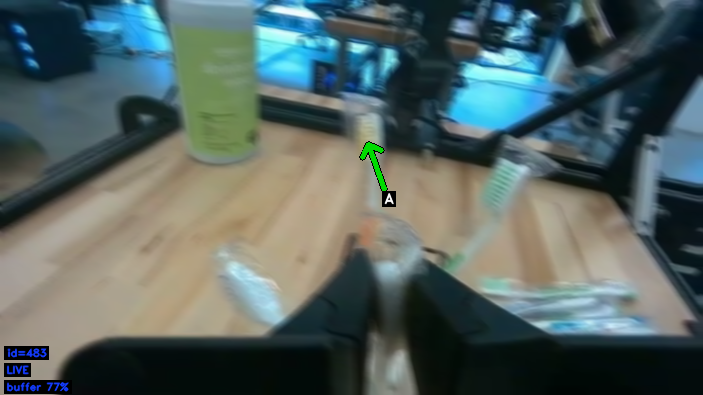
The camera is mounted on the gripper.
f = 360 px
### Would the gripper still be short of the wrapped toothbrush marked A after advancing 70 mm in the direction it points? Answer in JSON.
{"answer": true}

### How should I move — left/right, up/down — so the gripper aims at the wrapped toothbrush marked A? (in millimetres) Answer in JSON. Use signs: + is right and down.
{"right_mm": -1, "down_mm": -10}

